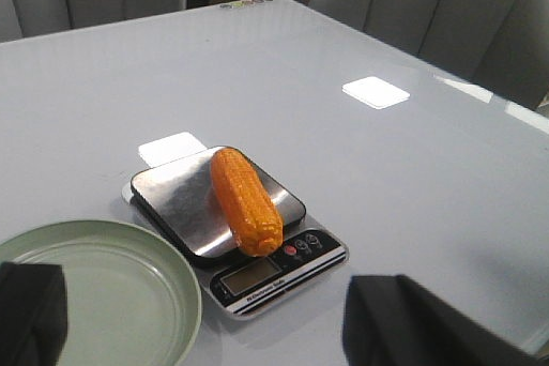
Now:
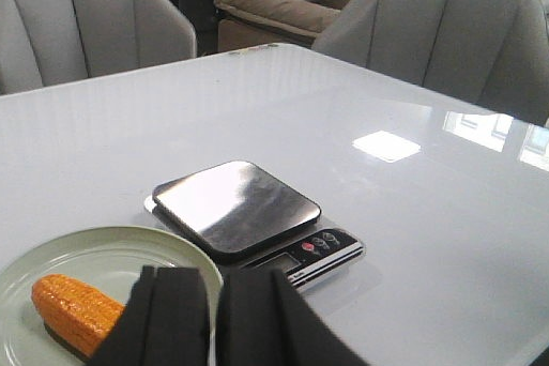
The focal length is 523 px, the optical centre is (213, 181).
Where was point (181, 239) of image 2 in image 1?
[157, 237]
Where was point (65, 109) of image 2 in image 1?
[42, 67]
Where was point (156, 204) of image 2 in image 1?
[134, 194]
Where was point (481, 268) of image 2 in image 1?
[463, 275]
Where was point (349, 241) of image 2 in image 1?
[332, 244]
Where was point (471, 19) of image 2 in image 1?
out of view
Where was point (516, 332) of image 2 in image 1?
hidden
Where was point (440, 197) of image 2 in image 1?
[428, 191]
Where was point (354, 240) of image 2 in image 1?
[338, 244]
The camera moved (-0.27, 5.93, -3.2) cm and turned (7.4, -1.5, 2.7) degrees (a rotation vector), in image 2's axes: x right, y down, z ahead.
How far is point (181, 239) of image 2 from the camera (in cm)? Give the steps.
In image 1: (157, 237)
Lens distortion: small
Without the rotation = (157, 237) rotated by (-7.4, 1.5, -2.7) degrees = (174, 309)
Shift in y = 309 - 239 = 70 px
Pixels from centre = 309 - 181 = 128 px
Depth = (focal length · move down - pixels from centre · move ahead) / shift = (523 · 5.93 - 128 · (-3.2)) / 70 = (3101.39 - (-409.6)) / 70 = 3510.99 / 70 = 50.2 cm
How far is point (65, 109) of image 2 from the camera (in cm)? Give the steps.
In image 1: (42, 67)
Lens distortion: small
Without the rotation = (42, 67) rotated by (-7.4, 1.5, -2.7) degrees = (57, 144)
Shift in y = 144 - 109 = 35 px
Pixels from centre = 144 - 181 = -37 px
Depth = (focal length · move down - pixels from centre · move ahead) / shift = (523 · 5.93 - (-37) · (-3.2)) / 35 = (3101.39 - 118.4) / 35 = 2982.99 / 35 = 85.2 cm
